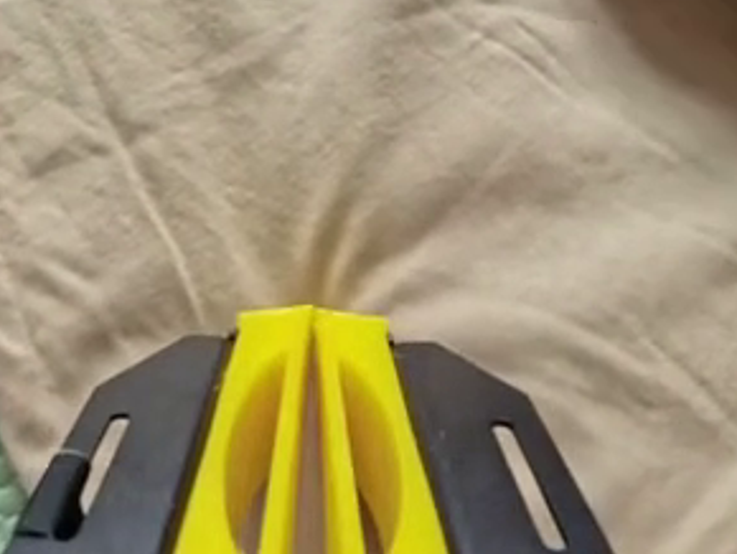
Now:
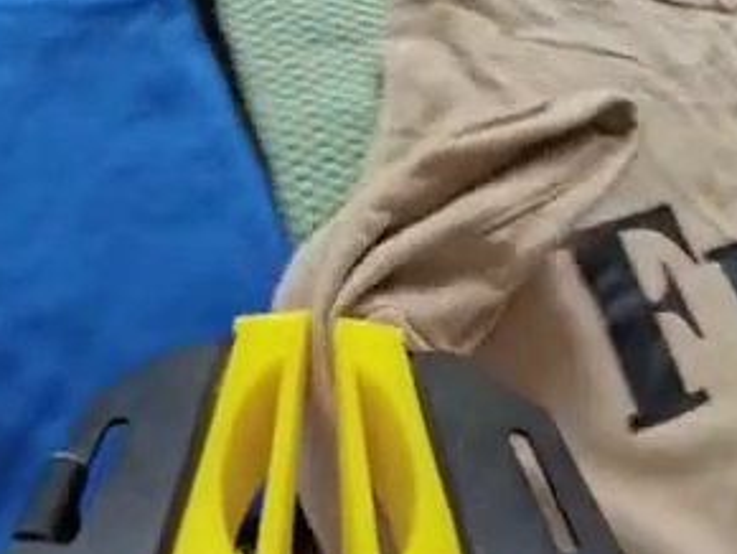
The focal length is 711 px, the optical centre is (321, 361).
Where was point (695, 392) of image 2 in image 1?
moved
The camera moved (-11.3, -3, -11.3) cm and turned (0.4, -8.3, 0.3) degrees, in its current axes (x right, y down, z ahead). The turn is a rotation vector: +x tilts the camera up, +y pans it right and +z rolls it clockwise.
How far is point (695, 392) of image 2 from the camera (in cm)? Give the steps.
Same point in image 1: it moved, so can't triangulate
Depth by eye: about 29.5 cm
